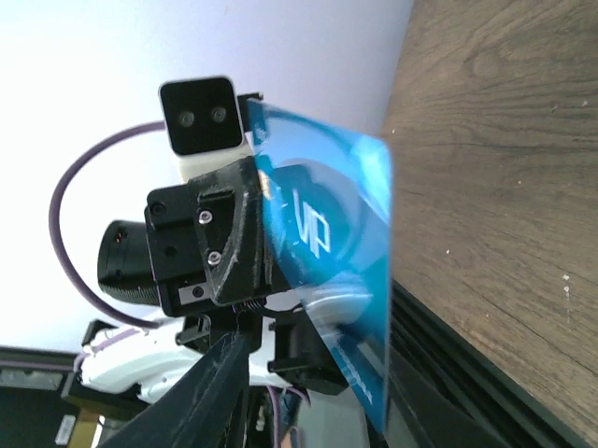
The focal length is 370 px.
the spot at pixel [341, 147] compared to the spot at pixel [151, 348], nearer	the spot at pixel [341, 147]
camera range to the spot at pixel [448, 383]	35.4 centimetres
the spot at pixel [462, 258] distance from the spot at pixel [151, 348]	32.9 centimetres
distance camera to the spot at pixel [307, 65]	65.2 centimetres
nearest pick (the spot at pixel [102, 49], the spot at pixel [462, 258])	the spot at pixel [462, 258]
the spot at pixel [498, 78] range from camera	36.2 centimetres
3D dist the spot at pixel [498, 78] to the spot at pixel [307, 65]	36.9 centimetres
